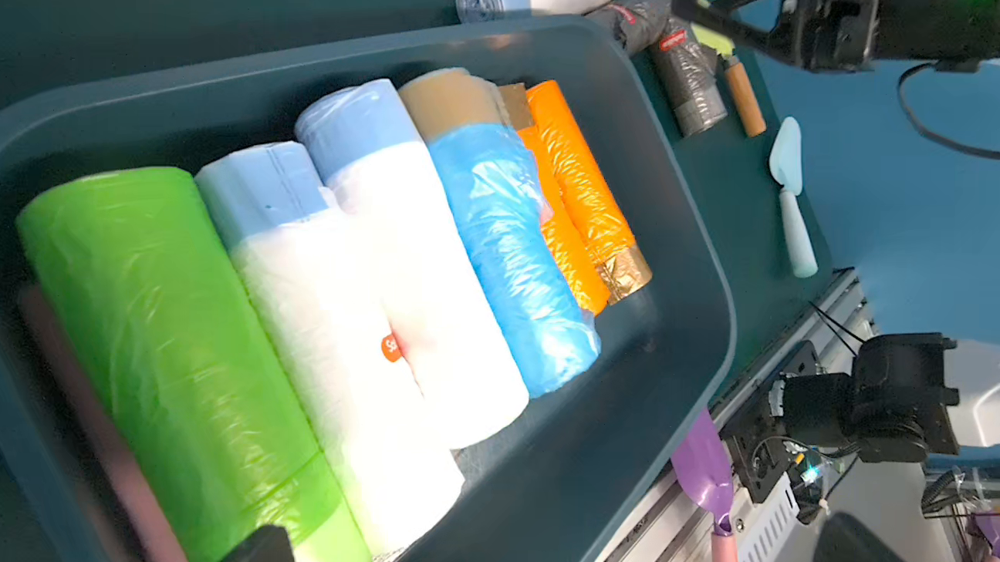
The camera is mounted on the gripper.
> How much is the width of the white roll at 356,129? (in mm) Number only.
38
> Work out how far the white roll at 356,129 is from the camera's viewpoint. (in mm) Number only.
205
